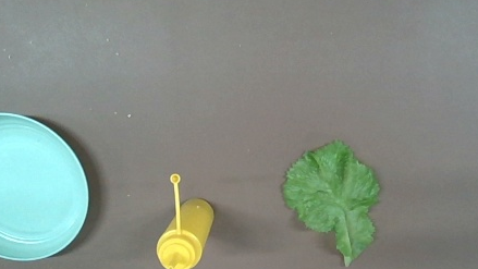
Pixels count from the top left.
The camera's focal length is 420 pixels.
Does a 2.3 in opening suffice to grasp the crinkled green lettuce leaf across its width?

no

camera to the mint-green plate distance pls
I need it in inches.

22.3 in

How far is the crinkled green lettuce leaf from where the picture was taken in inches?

22.0 in

